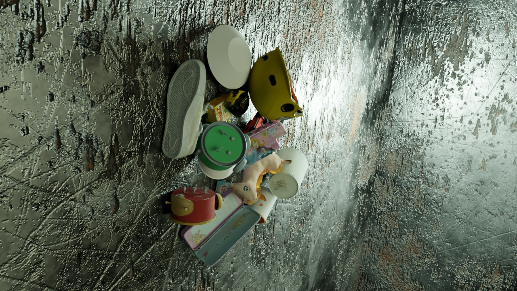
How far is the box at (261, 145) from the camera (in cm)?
113.0
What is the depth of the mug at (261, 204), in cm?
130.7
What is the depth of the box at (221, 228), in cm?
107.4
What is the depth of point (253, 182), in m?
1.127
